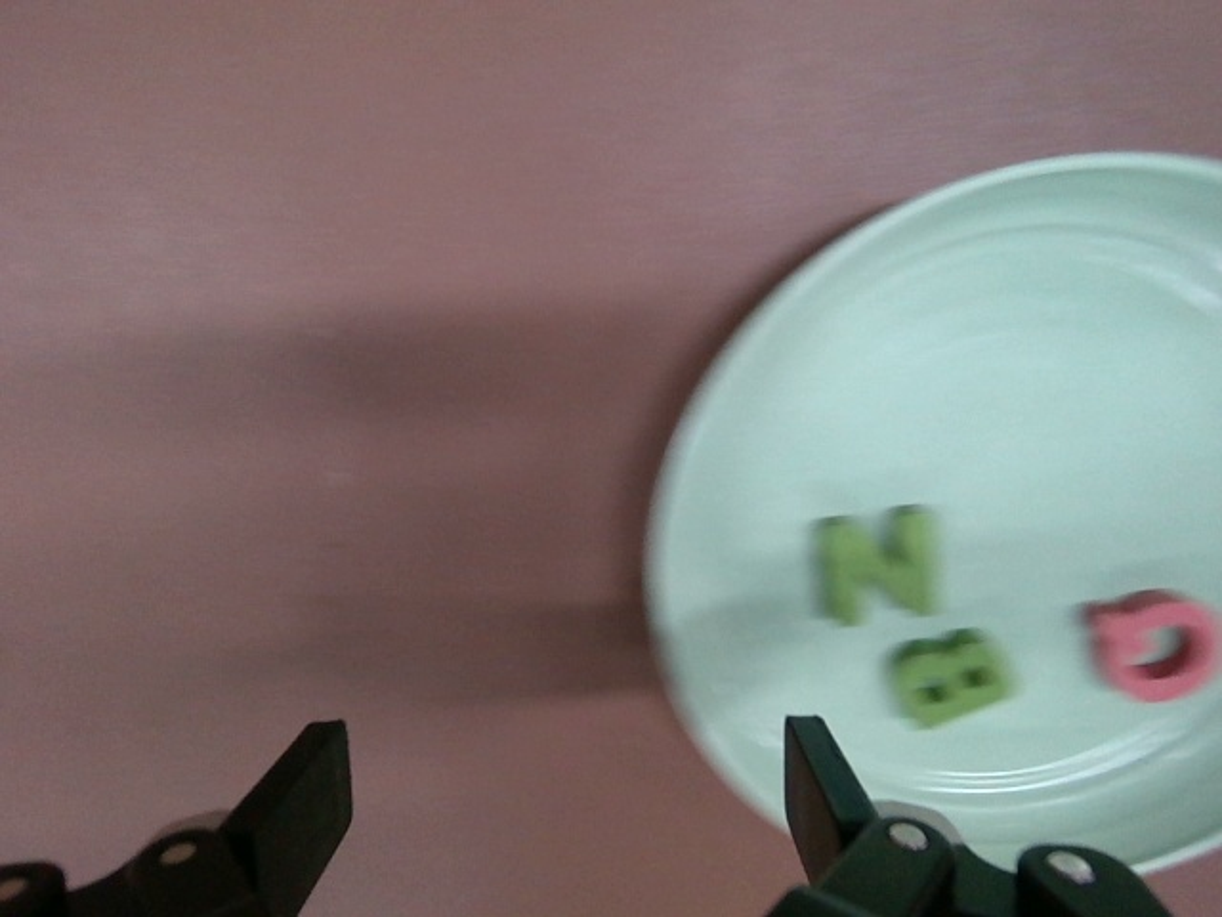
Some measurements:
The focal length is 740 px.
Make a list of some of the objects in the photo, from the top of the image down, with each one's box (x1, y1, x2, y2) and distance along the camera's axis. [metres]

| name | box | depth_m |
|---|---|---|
| light green plate | [647, 155, 1222, 869] | 0.194 |
| green letter N | [817, 506, 936, 625] | 0.207 |
| pink letter Q | [1086, 590, 1218, 703] | 0.208 |
| green letter B | [892, 630, 1012, 726] | 0.217 |

